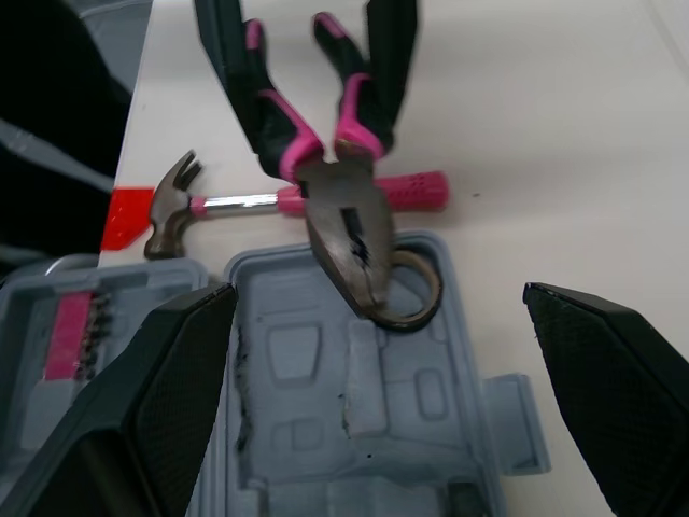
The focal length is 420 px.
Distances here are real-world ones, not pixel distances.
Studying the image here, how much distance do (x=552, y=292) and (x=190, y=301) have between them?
0.253 ft

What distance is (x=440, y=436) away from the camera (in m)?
0.190

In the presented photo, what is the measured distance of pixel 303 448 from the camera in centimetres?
19.6

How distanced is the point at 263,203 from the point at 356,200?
4.99 inches

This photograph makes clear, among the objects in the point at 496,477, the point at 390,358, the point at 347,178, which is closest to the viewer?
the point at 347,178

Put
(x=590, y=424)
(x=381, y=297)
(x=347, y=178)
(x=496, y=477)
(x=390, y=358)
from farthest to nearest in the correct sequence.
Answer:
(x=390, y=358) > (x=496, y=477) > (x=347, y=178) > (x=381, y=297) > (x=590, y=424)

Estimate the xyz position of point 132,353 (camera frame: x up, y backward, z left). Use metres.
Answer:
(-0.015, -0.066, 0.034)

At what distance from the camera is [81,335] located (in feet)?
0.737

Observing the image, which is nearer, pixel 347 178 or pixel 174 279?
pixel 347 178

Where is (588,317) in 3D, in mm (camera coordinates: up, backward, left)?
(-11, -77, -46)

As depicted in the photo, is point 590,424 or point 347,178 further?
point 347,178

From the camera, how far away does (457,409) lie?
194 millimetres

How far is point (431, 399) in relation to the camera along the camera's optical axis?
198mm

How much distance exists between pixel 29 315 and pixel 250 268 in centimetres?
13.0

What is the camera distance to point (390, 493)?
18.3 cm

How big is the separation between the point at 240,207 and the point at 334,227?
13.8 cm

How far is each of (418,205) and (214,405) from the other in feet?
0.608

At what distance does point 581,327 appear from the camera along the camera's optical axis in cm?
7.9

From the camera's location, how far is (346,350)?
21.3 centimetres

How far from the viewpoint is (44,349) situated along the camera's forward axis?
228 mm

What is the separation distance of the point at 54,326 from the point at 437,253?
0.214 meters

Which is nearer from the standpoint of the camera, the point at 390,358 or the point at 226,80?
the point at 226,80

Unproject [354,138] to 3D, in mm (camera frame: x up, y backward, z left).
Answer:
(44, -154, -4)
